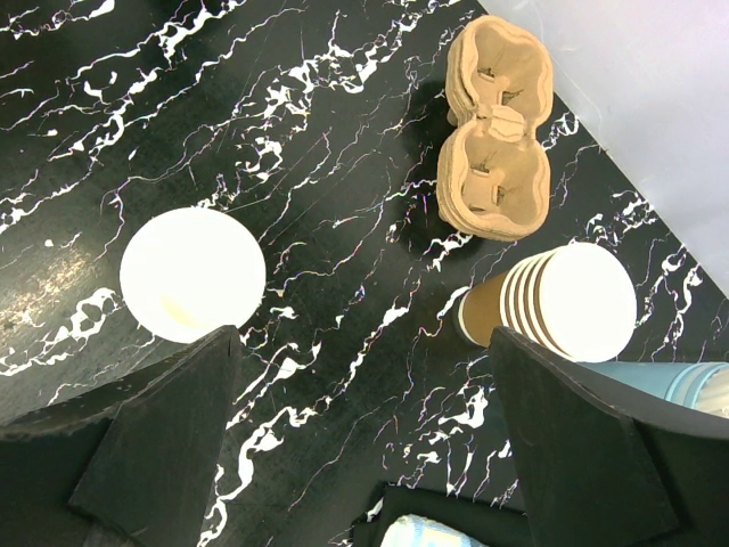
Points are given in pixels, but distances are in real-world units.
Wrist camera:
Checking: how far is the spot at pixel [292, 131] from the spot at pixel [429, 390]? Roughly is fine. Roughly 0.28 m.
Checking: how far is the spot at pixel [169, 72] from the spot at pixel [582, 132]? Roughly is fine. Roughly 0.46 m.
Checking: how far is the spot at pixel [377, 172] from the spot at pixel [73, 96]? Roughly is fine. Roughly 0.27 m.
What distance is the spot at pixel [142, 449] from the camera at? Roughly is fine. Roughly 0.09 m.
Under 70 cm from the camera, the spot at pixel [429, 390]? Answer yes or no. Yes.
